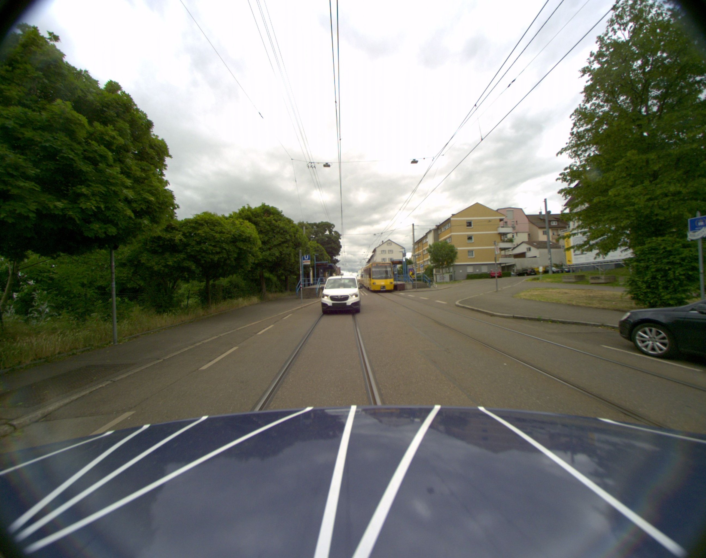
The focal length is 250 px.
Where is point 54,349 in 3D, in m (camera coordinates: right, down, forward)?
(-6.84, 1.55, 5.65)

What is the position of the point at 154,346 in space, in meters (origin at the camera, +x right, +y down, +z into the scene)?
(-5.53, 1.80, 6.87)

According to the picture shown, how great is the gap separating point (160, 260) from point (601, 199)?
666 inches

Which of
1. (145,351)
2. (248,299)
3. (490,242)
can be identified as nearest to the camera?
(145,351)

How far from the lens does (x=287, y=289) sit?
28.2 meters

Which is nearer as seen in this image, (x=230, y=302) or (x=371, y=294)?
(x=230, y=302)

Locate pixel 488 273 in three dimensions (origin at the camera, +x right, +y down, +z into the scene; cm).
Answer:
(2433, -153, 4495)

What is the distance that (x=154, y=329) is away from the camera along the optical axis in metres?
8.63

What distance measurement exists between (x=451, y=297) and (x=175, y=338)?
17.3 m

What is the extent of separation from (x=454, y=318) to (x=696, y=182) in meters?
8.89

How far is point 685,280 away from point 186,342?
14.8 metres

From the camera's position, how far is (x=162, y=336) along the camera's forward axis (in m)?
8.09

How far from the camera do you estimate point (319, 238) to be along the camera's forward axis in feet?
189

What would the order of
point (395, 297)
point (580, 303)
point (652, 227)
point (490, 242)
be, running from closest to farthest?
point (652, 227) → point (580, 303) → point (395, 297) → point (490, 242)

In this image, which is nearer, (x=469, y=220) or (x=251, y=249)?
(x=251, y=249)

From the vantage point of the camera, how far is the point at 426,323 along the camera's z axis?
9219 mm

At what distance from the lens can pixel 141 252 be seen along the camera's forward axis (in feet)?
30.6

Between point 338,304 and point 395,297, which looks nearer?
point 338,304

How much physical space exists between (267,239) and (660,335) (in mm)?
17427

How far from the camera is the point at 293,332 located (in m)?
8.34

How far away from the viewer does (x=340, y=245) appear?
60.2 meters

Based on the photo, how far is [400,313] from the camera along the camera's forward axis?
12094mm

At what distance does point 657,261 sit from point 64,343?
17.0 metres
